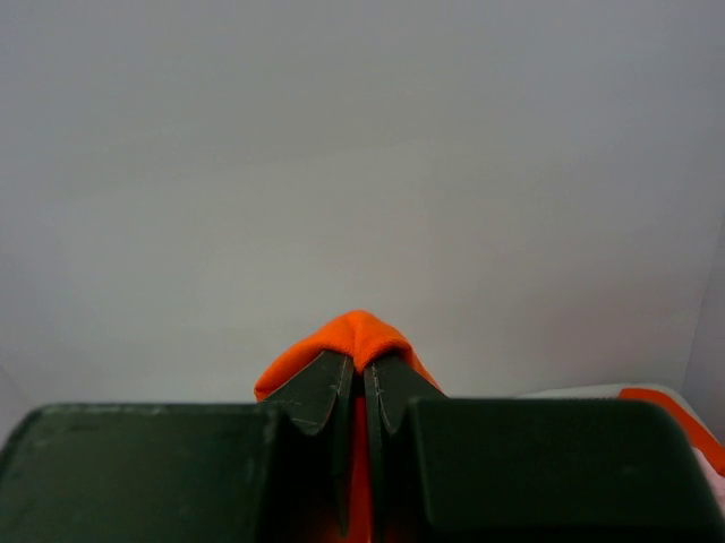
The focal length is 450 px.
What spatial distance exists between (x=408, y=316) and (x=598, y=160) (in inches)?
13.42

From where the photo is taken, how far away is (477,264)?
64.9 centimetres

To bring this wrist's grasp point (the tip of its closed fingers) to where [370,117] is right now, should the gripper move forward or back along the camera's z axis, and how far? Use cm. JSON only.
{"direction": "forward", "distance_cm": 40.1}

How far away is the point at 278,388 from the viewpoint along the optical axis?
0.088 metres

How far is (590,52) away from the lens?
504 mm

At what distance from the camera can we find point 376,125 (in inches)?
21.83

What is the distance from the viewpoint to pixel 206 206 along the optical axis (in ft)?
2.032

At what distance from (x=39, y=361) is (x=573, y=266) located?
0.906 metres

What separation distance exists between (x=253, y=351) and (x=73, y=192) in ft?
1.166

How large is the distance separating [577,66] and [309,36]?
0.311m

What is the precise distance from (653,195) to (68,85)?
75.9 cm

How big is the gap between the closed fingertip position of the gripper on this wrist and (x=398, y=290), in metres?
0.531

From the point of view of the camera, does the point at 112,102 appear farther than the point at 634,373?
No

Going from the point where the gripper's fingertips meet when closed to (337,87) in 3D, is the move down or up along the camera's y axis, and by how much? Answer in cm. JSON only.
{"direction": "up", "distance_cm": 23.9}

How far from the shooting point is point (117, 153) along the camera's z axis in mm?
585

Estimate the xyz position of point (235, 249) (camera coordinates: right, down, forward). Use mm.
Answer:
(-180, -30, 652)

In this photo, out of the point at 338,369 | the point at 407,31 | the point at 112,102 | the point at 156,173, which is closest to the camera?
the point at 338,369

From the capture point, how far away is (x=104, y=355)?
0.769 m

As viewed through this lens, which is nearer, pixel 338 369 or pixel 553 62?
pixel 338 369

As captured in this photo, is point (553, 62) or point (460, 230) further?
point (460, 230)

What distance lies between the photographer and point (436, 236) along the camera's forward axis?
0.630m

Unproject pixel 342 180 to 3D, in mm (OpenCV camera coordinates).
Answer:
(-21, -118, 593)

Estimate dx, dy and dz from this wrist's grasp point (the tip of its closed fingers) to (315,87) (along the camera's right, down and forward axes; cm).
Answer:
(-5.2, -24.0, 38.5)

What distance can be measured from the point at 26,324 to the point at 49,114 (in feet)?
1.235

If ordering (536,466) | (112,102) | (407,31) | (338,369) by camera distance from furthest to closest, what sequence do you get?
(112,102) → (407,31) → (338,369) → (536,466)

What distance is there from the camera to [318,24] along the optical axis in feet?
1.640

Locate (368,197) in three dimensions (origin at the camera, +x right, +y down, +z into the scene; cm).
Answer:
(1.4, -9.8, 60.4)
